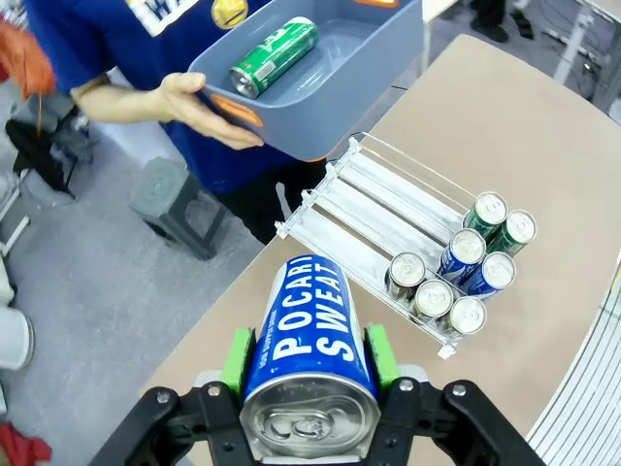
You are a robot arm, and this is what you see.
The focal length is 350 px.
[request] Which of point (89, 214) and point (326, 351) is at the front, depth-wise? Tell me briefly.
[reply] Point (326, 351), I think.
[request] Which of the can at pixel (308, 341) and point (328, 251) is at the front, depth-wise? Tell me briefly.
[reply] The can at pixel (308, 341), I think.
[request] Which of point (364, 119) and point (281, 359) is at the front, depth-wise? Tell me briefly.
[reply] Point (281, 359), I think.
